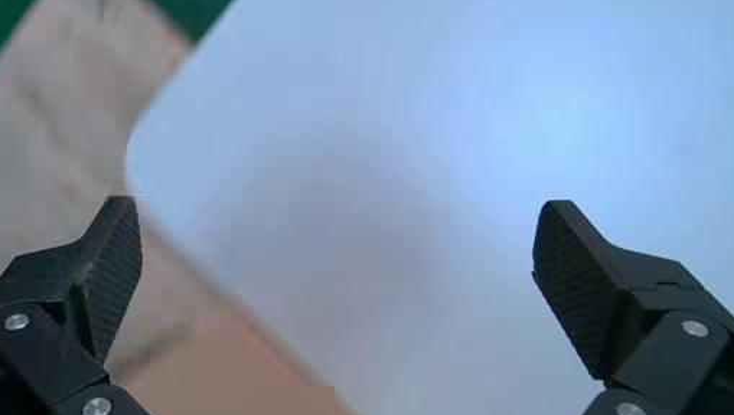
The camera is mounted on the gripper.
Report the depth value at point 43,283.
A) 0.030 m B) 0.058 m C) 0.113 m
C
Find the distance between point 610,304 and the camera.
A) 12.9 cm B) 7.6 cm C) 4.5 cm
A
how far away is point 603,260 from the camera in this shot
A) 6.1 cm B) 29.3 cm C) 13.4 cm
C
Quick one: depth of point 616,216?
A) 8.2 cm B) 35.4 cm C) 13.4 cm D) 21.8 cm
B
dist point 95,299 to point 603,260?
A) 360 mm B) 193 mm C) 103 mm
C
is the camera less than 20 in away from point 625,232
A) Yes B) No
A
